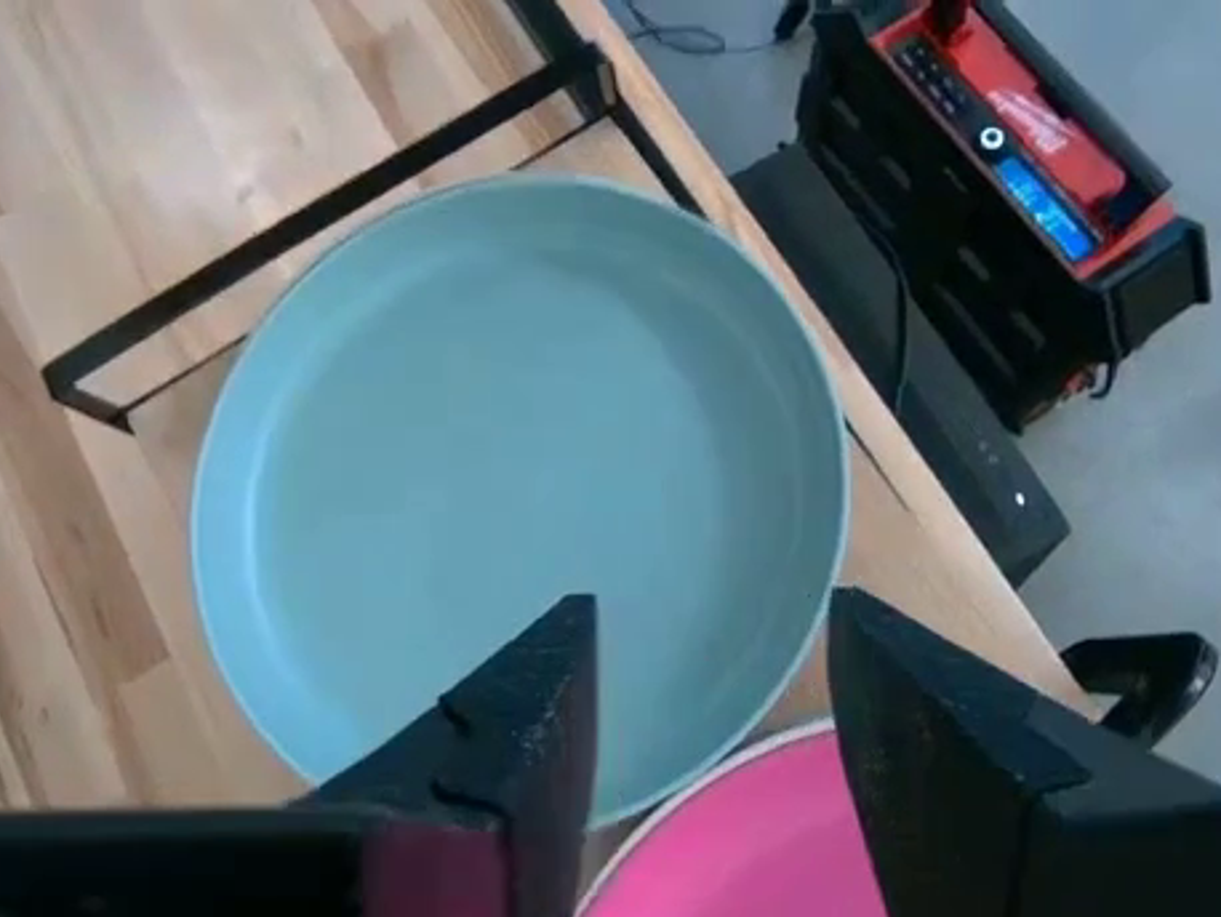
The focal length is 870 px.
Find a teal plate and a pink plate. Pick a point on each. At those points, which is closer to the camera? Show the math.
Teal plate: at (526, 425), depth ≈ 26.2 cm
Pink plate: at (739, 878), depth ≈ 22.6 cm
Comparison: 22.6 < 26.2
Answer: pink plate
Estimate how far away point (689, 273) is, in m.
0.253
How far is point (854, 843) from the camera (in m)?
0.230
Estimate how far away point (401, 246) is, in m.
0.267
